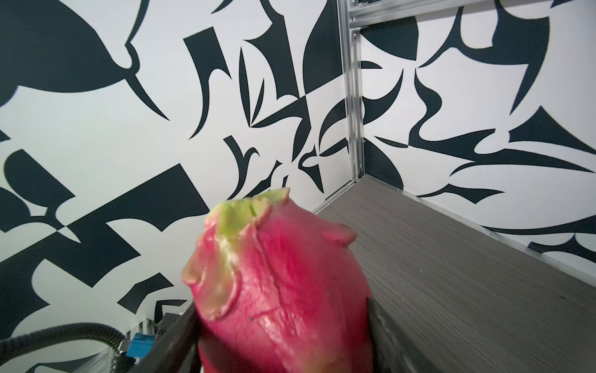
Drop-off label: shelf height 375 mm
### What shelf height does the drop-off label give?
The label gives a shelf height of 375 mm.

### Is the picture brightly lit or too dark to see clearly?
Brightly lit

### Which of these is closer to the viewer: the spot at pixel (x=302, y=58) or the spot at pixel (x=217, y=241)?
the spot at pixel (x=217, y=241)

### Is the camera more than 3cm away from the magenta dragon fruit located at (x=283, y=291)? Write 1 for yes and 0 for no.
1

### How much farther than the spot at pixel (x=496, y=137) is the spot at pixel (x=413, y=106) from the camera?
about 9.6cm

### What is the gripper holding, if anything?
A pink dragon fruit

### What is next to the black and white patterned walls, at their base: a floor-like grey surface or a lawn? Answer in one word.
Surface

